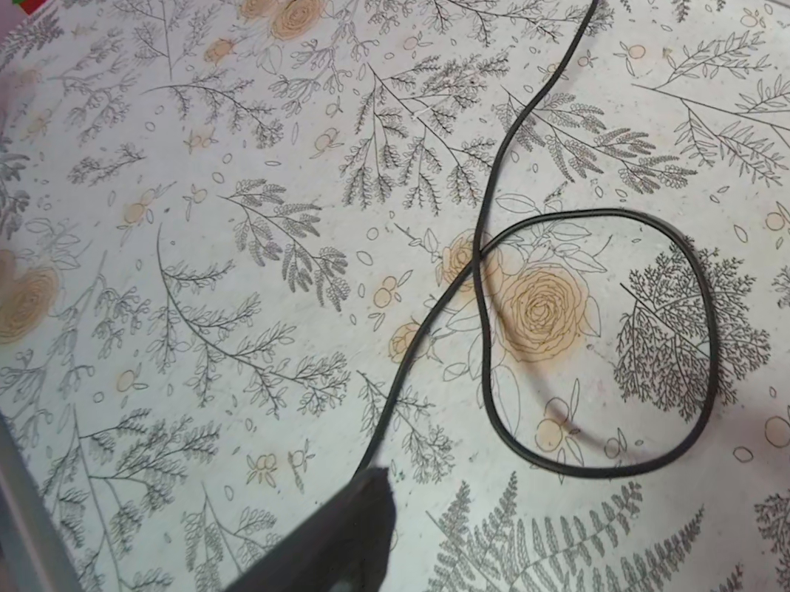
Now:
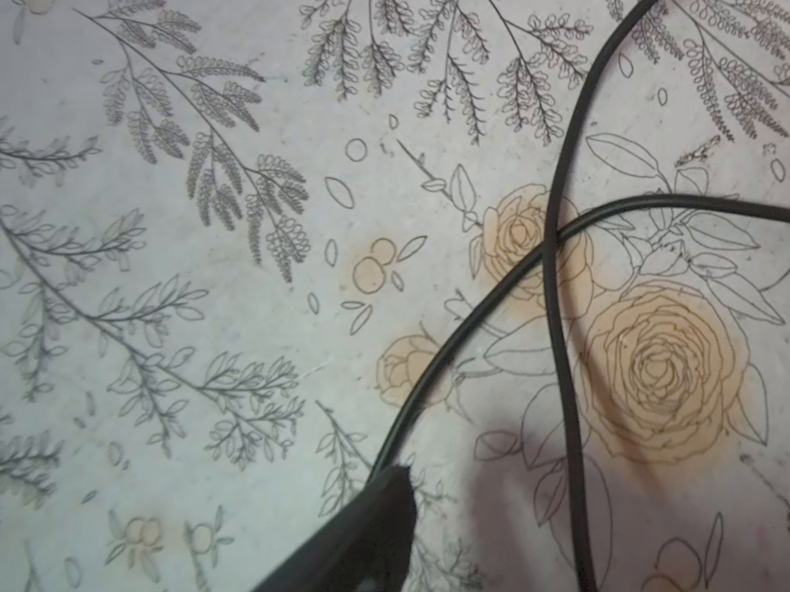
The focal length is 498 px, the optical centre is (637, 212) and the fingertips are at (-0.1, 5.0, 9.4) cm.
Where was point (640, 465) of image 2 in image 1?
[532, 363]
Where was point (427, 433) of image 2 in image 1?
[417, 373]
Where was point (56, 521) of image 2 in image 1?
[218, 467]
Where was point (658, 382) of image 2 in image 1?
[540, 317]
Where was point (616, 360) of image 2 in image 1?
[517, 311]
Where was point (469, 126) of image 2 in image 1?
[432, 207]
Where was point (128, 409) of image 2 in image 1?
[255, 399]
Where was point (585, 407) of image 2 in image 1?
[501, 340]
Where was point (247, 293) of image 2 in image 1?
[317, 322]
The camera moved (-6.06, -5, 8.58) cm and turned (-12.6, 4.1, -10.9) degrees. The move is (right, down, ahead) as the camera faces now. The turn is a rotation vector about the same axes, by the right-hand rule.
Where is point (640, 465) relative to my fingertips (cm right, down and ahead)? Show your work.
Same point in image 1: (532, 363)
Lens distortion: small
Corrected for the turn = (532, 363) rotated by (12.6, -4.1, 10.9) degrees = (483, 226)
Disparity in y = 226 - 465 = -239 px
Pixels from centre = 226 - 212 = 14 px
Depth = (focal length * move down - pixels from centre * move ahead) / disparity = (498 * (-5) - 14 * 8.58) / (-239) = (-2490 - 120.12) / (-239) = -2610.12 / (-239) = 10.9 cm
Right of the camera ~ 0.1 cm
Down from the camera ~ 5.2 cm
From the fingertips = (right, down, depth) - fingertips = (0.1, 5.2, 10.9) - (-0.1, 5.0, 9.4) = (0.2, 0.2, 1.5) cm
Is that point where the fingertips would close? maybe
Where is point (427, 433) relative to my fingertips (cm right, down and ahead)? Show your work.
Same point in image 1: (417, 373)
Lens distortion: small
Corrected for the turn = (417, 373) rotated by (12.6, -4.1, 10.9) degrees = (366, 215)
Disparity in y = 215 - 433 = -218 px
Pixels from centre = 215 - 212 = 3 px
Depth = (focal length * move down - pixels from centre * move ahead) / disparity = (498 * (-5) - 3 * 8.58) / (-218) = (-2490 - 25.74) / (-218) = -2515.74 / (-218) = 11.5 cm
Right of the camera ~ -4.9 cm
Down from the camera ~ 4.8 cm
From the fingertips = (right, down, depth) - fingertips = (-4.9, 4.8, 11.5) - (-0.1, 5.0, 9.4) = (-4.8, -0.2, 2.1) cm
Is that point where the fingertips would close? no
